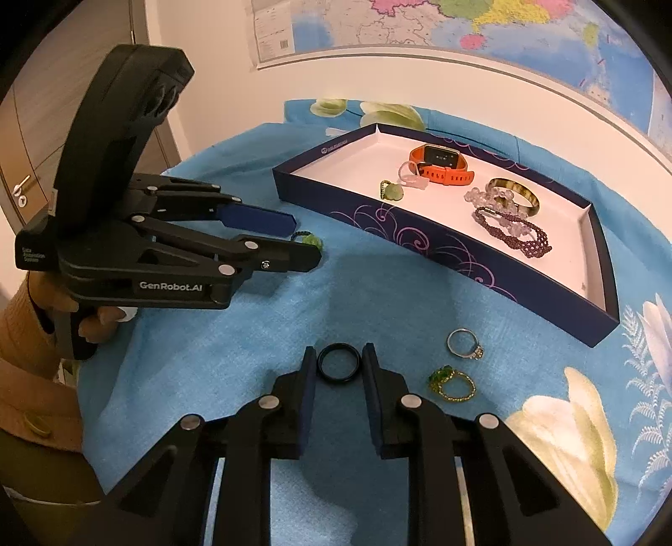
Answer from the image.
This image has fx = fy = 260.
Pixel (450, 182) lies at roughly 8.8 inches from the camera.
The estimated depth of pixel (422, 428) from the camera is 2.5 inches.
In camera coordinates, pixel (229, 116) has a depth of 25.0 inches.
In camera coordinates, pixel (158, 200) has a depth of 4.8 inches.
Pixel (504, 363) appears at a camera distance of 4.6 inches.
